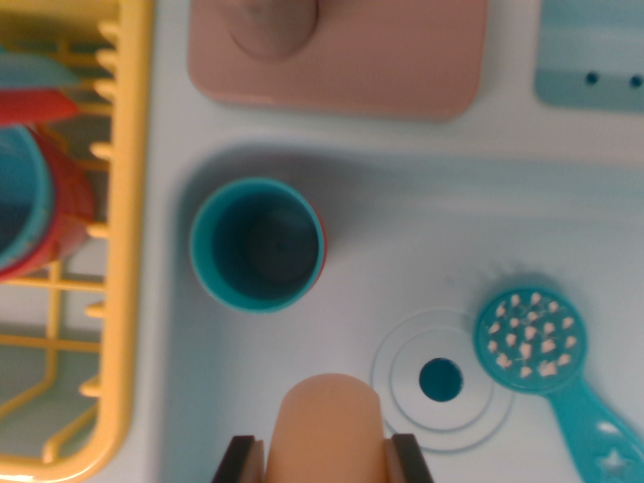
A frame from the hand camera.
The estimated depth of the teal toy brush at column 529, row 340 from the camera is 9.3 inches.
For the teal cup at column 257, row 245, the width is 1.6 inches.
